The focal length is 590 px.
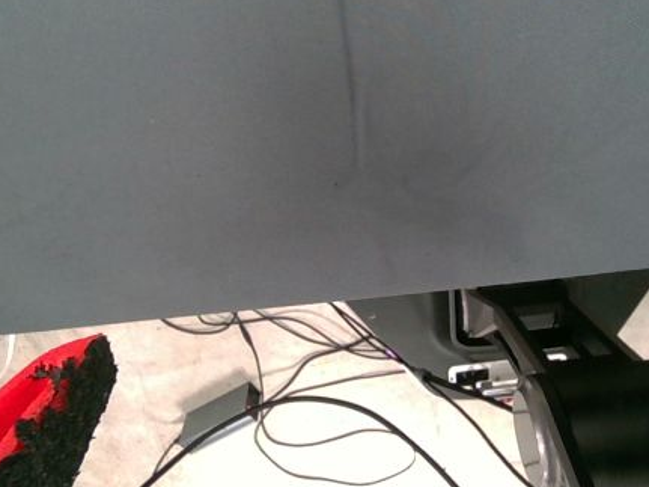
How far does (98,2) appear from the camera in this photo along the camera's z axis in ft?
0.758

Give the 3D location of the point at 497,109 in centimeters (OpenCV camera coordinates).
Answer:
(7.6, -5.9, 25.4)

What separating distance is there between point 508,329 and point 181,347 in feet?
3.185

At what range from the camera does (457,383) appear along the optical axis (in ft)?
3.163

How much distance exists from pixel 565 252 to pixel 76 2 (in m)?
0.248

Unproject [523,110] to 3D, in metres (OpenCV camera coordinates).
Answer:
(0.088, -0.058, 0.254)

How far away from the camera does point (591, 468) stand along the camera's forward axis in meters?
0.535

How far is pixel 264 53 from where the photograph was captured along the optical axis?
0.241 m

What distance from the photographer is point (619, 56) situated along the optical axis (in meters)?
0.242

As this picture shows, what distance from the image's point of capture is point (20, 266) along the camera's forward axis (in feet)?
0.963

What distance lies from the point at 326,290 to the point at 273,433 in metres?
1.388

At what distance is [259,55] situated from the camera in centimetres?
24.1

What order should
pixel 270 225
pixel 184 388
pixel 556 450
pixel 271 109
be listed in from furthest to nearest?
pixel 184 388 → pixel 556 450 → pixel 270 225 → pixel 271 109

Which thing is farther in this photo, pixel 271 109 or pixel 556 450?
pixel 556 450

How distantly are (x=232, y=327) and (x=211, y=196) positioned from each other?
1.227 metres

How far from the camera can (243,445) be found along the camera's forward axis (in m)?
1.619

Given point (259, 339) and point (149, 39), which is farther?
point (259, 339)

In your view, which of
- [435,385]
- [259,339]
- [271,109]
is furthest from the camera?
[259,339]

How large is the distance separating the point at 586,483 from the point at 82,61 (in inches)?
18.58

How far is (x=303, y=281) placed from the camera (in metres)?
0.300

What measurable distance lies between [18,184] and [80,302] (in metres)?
0.068

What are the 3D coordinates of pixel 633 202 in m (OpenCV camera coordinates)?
(0.149, -0.020, 0.277)

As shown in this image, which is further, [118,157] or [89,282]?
[89,282]
